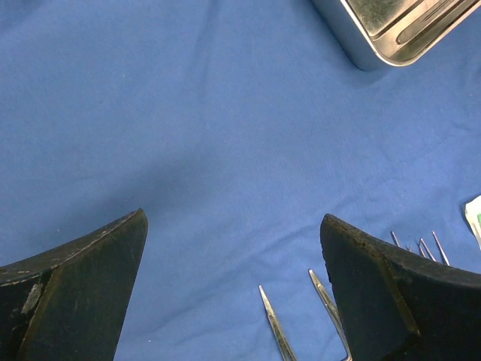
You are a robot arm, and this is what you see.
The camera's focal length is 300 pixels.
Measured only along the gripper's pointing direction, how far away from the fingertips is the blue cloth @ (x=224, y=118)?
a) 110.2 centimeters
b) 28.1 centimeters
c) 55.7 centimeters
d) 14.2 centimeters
d
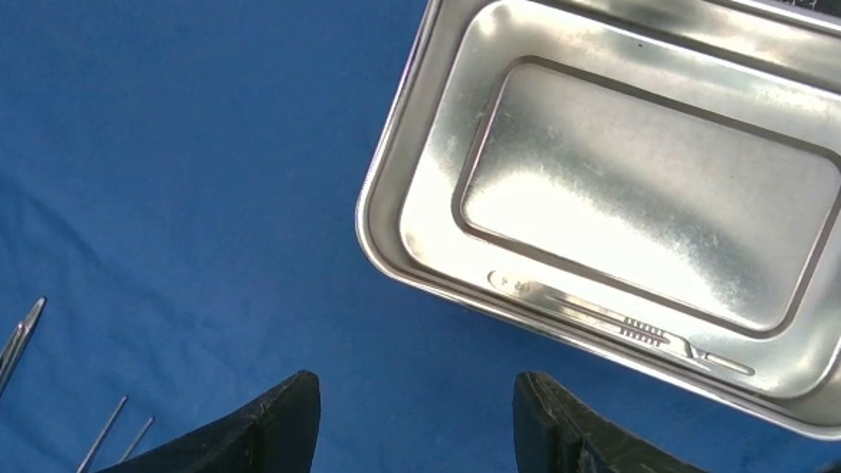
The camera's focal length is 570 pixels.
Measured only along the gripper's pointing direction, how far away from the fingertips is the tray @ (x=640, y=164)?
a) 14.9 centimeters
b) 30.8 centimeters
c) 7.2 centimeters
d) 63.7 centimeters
a
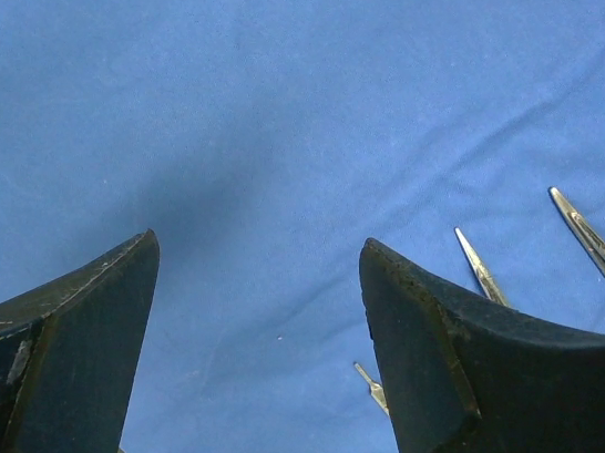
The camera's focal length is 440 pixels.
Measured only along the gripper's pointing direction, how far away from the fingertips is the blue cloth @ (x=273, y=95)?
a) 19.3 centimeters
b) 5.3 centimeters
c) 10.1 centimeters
c
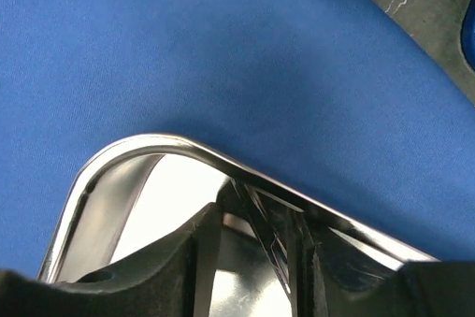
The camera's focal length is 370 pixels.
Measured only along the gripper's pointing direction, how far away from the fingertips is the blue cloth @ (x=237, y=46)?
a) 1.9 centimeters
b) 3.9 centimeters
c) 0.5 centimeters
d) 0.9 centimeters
b
